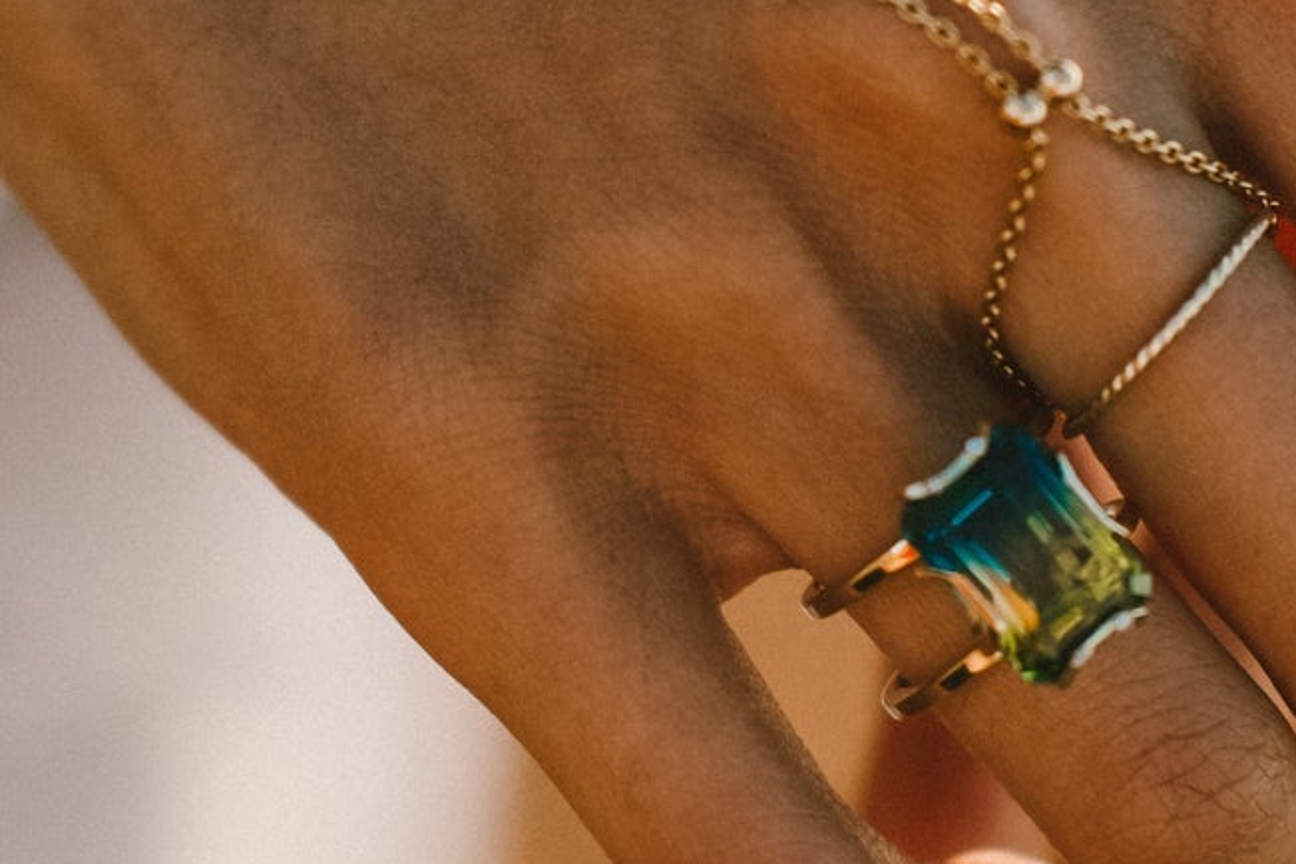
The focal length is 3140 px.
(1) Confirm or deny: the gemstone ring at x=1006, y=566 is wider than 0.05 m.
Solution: No
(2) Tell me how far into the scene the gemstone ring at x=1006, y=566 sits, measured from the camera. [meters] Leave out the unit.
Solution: 0.211
